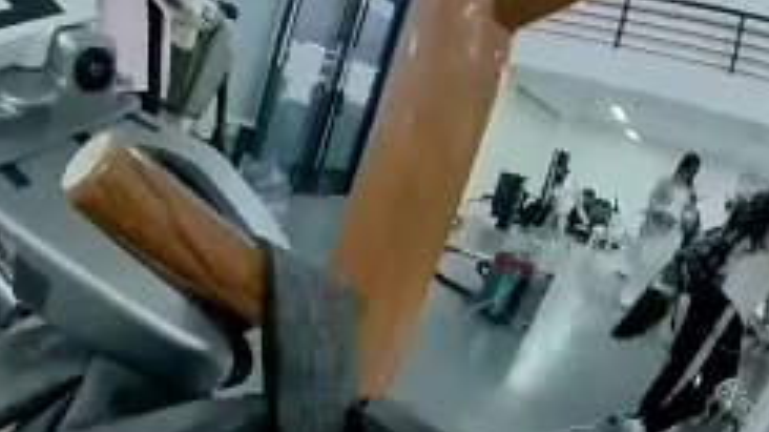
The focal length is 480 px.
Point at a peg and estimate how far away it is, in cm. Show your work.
Pixel: (159, 225)
Edge pixels: (146, 264), (198, 200)
Size in pixels = √((198 - 146)² + (264 - 200)²) = 82 px
Real size ≈ 1.7 cm
Depth = focal length · real size / size in pixels = 480 · 1.7 / 82 = 10.0 cm
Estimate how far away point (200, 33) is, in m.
2.939
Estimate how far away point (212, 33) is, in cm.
296.5
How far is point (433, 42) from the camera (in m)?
0.122
